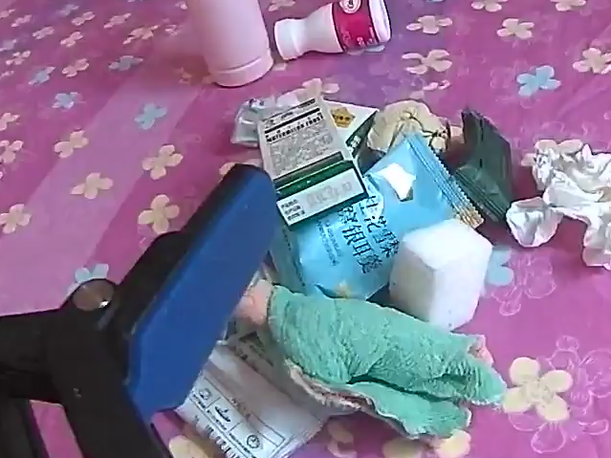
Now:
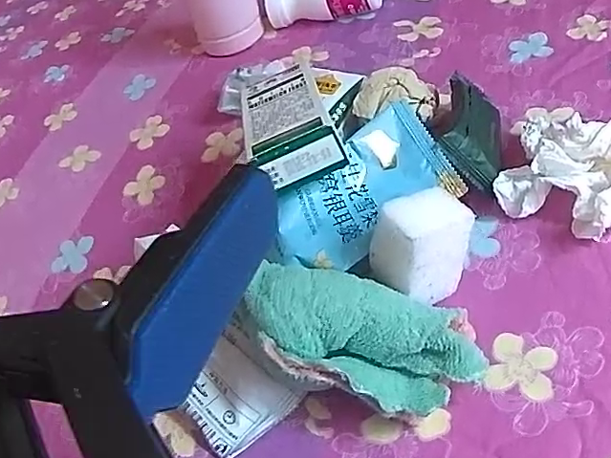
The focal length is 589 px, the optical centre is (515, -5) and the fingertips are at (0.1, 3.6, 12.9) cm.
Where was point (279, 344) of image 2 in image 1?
[305, 371]
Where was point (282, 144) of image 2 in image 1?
[304, 178]
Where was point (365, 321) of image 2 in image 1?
[389, 348]
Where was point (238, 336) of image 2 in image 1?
[261, 363]
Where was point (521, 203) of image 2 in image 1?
[534, 232]
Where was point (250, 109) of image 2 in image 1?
[269, 143]
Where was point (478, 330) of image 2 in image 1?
[495, 355]
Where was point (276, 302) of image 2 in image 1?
[302, 330]
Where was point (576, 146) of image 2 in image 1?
[585, 177]
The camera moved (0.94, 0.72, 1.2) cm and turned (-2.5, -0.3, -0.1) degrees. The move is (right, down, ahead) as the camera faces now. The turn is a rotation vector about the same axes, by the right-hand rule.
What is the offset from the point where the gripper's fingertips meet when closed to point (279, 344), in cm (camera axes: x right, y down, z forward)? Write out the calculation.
In image 1: (305, 371)
Lens distortion: too large to triangulate
Depth ~ 20.5 cm
Right of the camera ~ -10.1 cm
Down from the camera ~ 15.0 cm
From the fingertips = (right, down, depth) - fingertips = (-10.1, 15.0, 20.5) - (0.1, 3.6, 12.9) = (-10.2, 11.4, 7.6) cm
Would the fingertips close on that exact spot? no
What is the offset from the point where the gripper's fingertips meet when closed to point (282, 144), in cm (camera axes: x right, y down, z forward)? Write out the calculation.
In image 1: (304, 178)
Lens distortion: noticeable, but triangulation still works here
Corrected for the turn = (304, 178) rotated by (2.5, 0.3, 0.1) degrees = (310, 150)
Parallax in x = 310 - 282 = 28 px
Pixels from centre = 310 - 515 = -205 px
Depth = (focal length * move right - pixels from centre * move ahead) / parallax = (589 * 0.94 - (-205) * 1.2) / 28 = (553.66 - (-246)) / 28 = 799.66 / 28 = 28.6 cm
Right of the camera ~ -12.3 cm
Down from the camera ~ 7.9 cm
From the fingertips = (right, down, depth) - fingertips = (-12.3, 7.9, 28.6) - (0.1, 3.6, 12.9) = (-12.4, 4.3, 15.7) cm
Would the fingertips close on that exact spot? no
